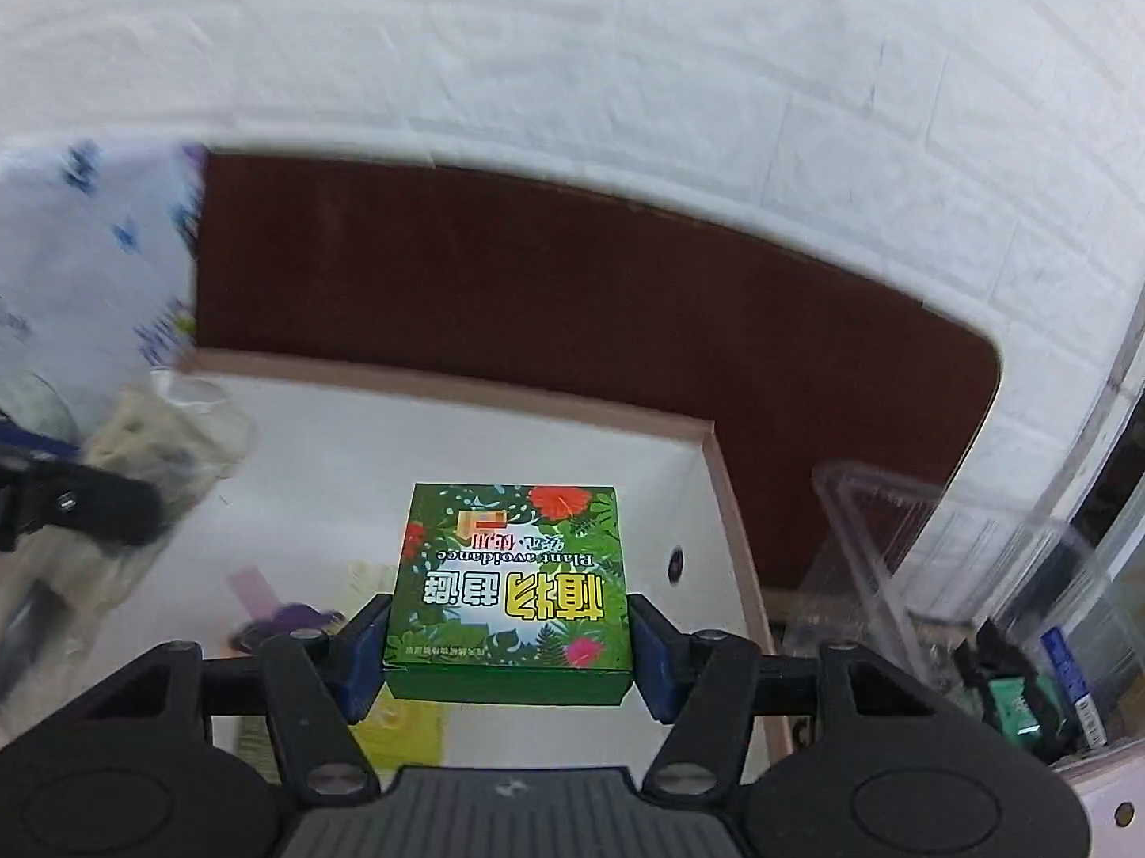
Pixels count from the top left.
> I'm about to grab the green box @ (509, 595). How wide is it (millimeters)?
~50mm.
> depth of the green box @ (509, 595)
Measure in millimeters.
~126mm.
